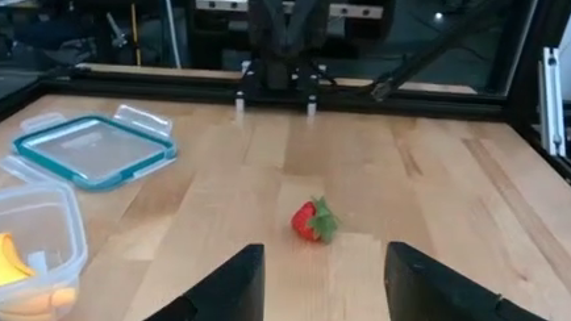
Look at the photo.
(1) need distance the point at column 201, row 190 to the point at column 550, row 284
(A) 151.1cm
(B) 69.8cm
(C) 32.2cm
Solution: C
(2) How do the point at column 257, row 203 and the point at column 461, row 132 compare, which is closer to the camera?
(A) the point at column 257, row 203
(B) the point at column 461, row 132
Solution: A
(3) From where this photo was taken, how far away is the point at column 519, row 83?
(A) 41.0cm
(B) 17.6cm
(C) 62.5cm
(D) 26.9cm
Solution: C
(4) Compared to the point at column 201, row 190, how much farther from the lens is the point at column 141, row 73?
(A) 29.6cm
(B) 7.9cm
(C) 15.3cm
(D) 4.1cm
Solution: A
